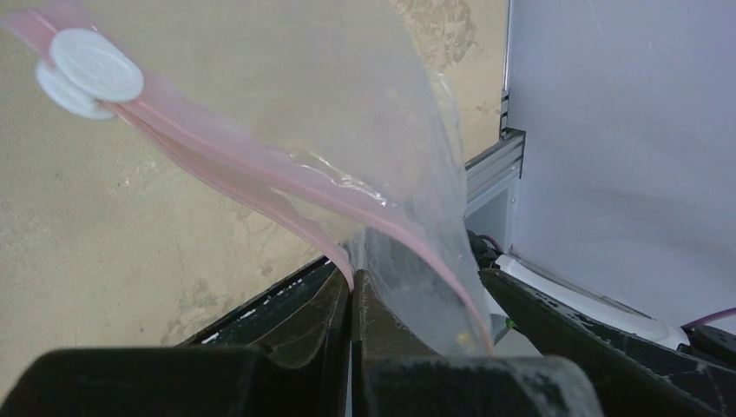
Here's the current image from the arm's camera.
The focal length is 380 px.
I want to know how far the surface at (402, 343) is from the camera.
0.076m or so.

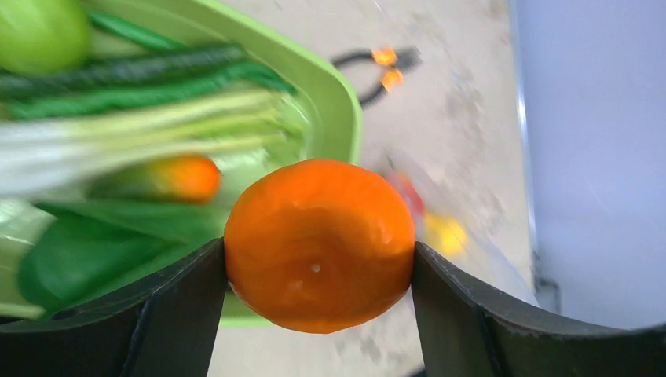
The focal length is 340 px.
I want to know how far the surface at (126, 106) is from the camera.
0.317m or so.

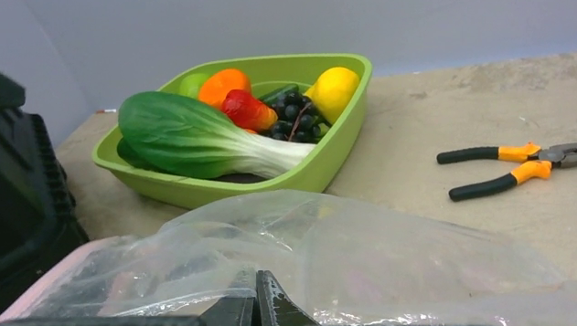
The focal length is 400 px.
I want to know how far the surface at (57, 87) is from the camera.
0.834m or so.

